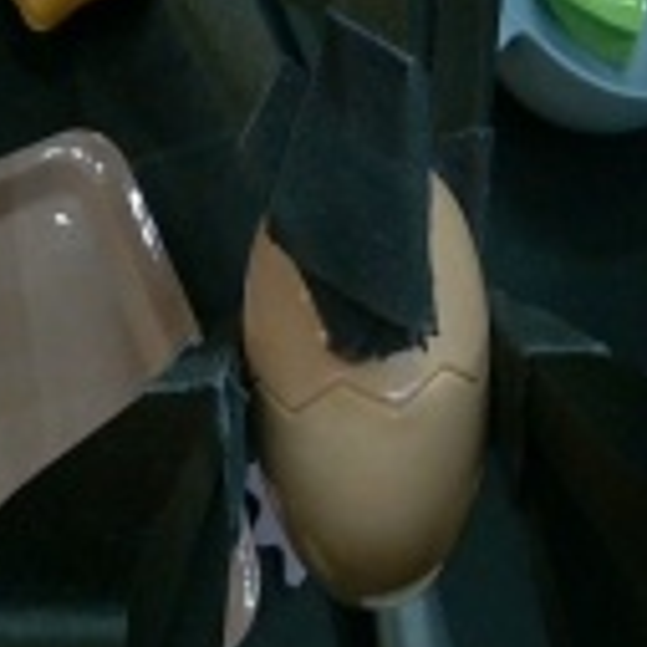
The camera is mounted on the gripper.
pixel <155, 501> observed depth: 89 millimetres.
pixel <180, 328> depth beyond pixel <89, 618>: 199 millimetres.
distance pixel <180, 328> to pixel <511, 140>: 149 millimetres.
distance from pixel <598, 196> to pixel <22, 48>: 233 millimetres.
